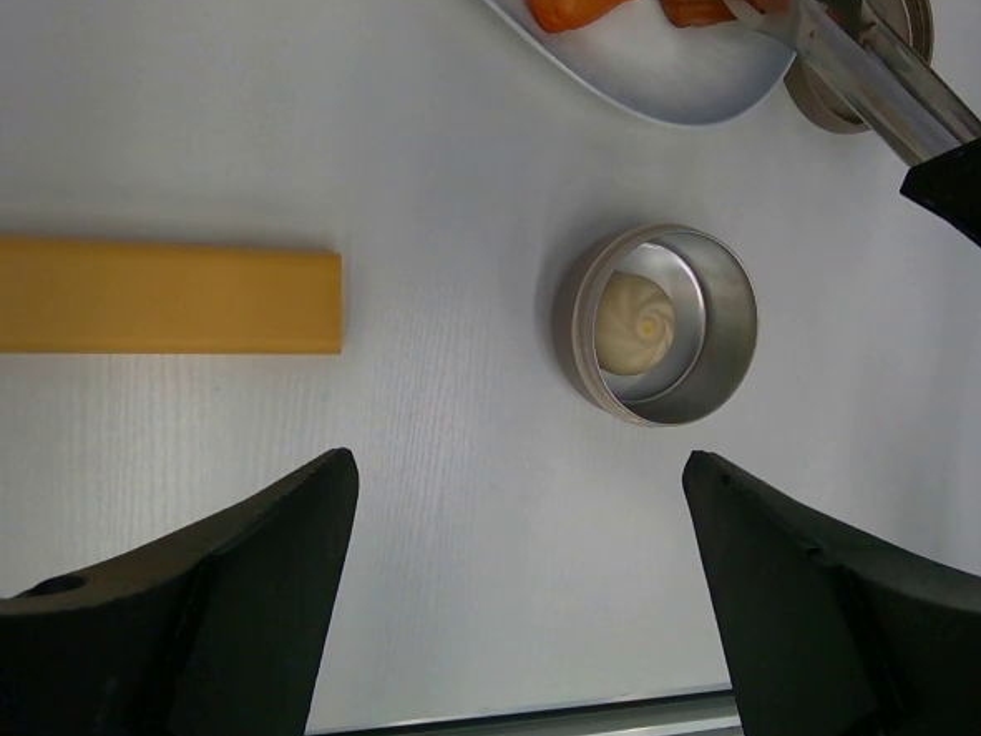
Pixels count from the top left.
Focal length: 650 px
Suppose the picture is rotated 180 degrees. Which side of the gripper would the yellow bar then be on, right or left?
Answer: Right.
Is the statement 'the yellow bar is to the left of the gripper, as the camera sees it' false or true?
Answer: True.
